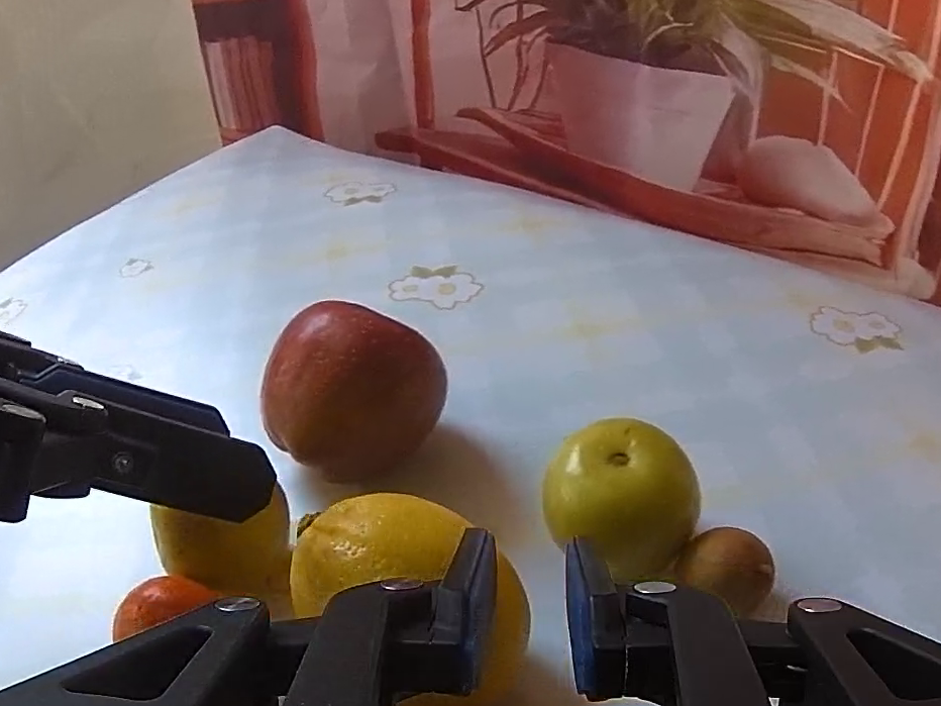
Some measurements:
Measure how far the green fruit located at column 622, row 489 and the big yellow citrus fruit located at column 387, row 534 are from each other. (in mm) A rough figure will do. 76mm
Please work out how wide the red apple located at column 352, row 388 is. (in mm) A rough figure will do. 61mm
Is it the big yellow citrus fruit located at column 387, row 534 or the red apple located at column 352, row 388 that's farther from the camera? the red apple
